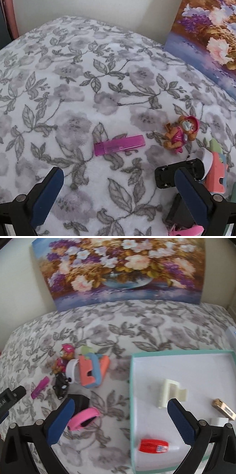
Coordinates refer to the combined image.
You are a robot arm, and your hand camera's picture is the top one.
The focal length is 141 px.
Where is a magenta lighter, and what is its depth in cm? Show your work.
Location: (119, 145)
Edges: (93, 149), (144, 140)
Span in the image = √((144 - 93)² + (149 - 140)²) = 52 px
Physical span ≈ 8.2 cm
Distance = focal length · physical span / span in the image = 141 · 8.2 / 52 = 22.2 cm
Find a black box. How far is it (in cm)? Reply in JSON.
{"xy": [178, 212], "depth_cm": 15.4}
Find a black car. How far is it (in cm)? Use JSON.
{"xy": [166, 176], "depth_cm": 18.8}
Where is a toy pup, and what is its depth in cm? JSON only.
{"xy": [182, 133], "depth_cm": 22.0}
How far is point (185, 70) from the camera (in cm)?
33.4
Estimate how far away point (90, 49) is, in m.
0.332
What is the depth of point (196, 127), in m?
0.219
